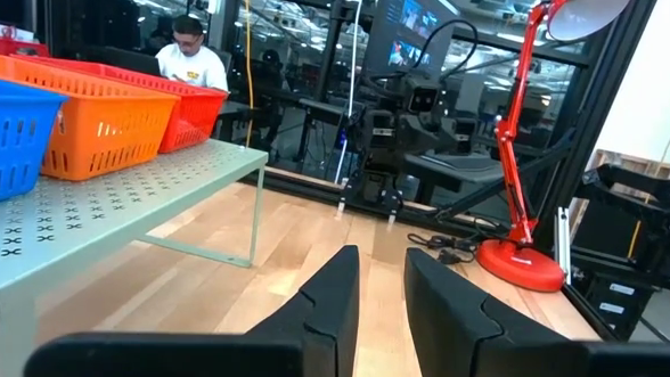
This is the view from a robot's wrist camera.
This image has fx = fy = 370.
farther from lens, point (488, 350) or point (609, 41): point (609, 41)
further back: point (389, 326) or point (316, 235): point (316, 235)
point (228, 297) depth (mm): 411
